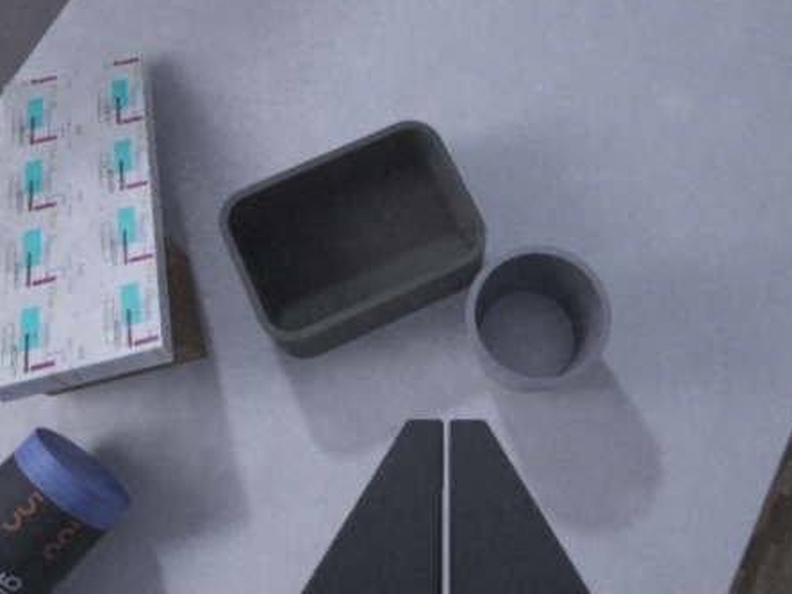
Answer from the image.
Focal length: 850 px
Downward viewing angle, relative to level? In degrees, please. 76
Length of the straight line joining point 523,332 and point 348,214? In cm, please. 13.2
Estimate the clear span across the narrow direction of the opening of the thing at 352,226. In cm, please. 8.5
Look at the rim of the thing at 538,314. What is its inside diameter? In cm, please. 6.8
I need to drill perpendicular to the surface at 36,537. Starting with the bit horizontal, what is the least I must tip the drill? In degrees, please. 59
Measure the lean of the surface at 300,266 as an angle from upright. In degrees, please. 90
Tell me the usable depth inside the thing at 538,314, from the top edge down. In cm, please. 6.4
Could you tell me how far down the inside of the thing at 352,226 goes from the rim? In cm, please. 5.1
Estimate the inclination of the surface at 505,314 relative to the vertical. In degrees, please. 90
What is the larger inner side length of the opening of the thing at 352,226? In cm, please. 12.7
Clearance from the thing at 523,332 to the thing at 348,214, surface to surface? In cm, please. 1.0
